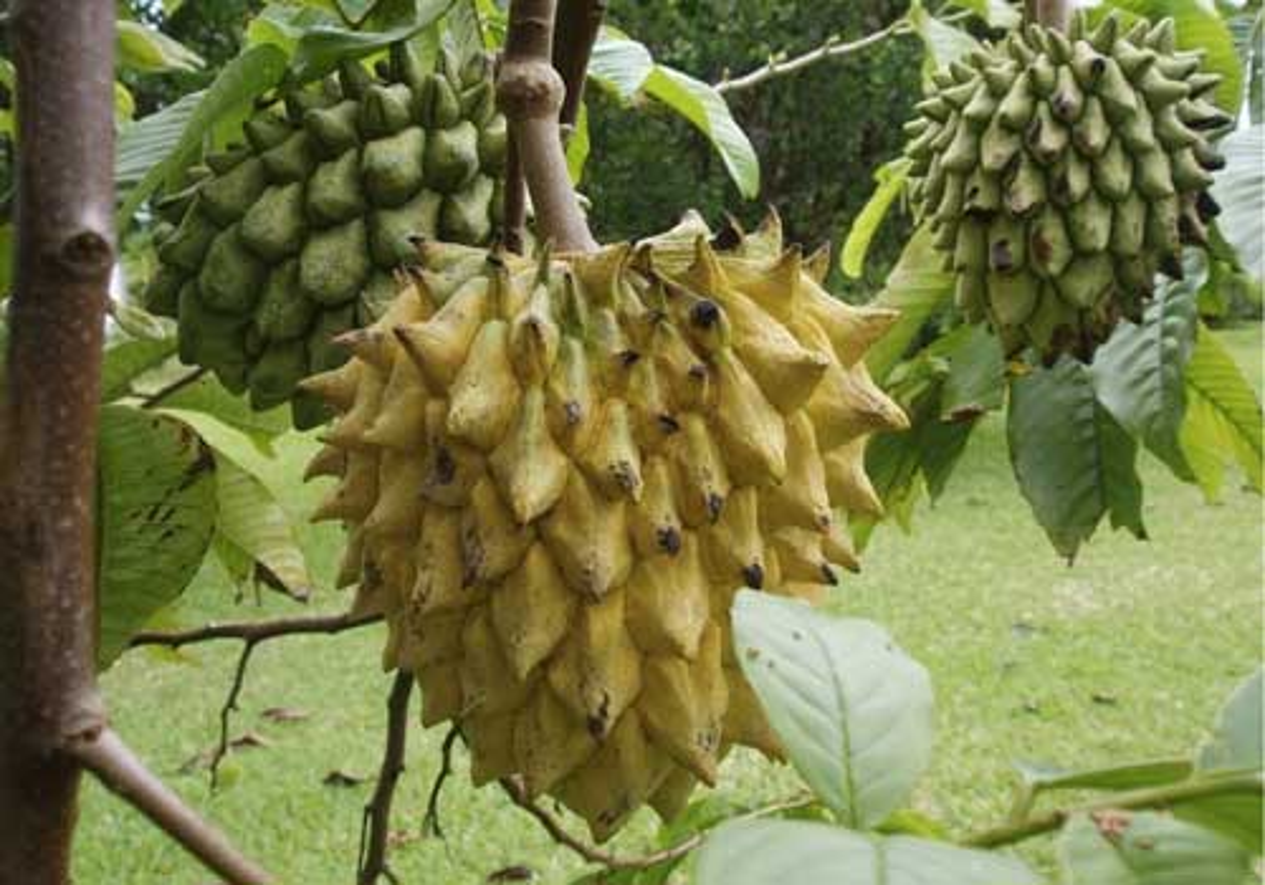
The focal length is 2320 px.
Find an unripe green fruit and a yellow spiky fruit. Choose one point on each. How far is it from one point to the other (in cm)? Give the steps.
Unripe green fruit: pixel (322, 216), depth ≈ 58.8 cm
Yellow spiky fruit: pixel (600, 499), depth ≈ 50.1 cm
Gap in the image plane ≈ 10.0 cm
Depth gap = 58.8 − 50.1 = 8.7 cm
Straight-line distance = √(gap in the image plane² + depth gap²) = √(10.0² + 8.7²) = 13.3 cm
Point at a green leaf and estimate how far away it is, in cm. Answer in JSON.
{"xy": [148, 519], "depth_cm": 56.2}
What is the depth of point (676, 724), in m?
0.503
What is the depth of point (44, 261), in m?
0.393
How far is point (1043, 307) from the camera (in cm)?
70.2
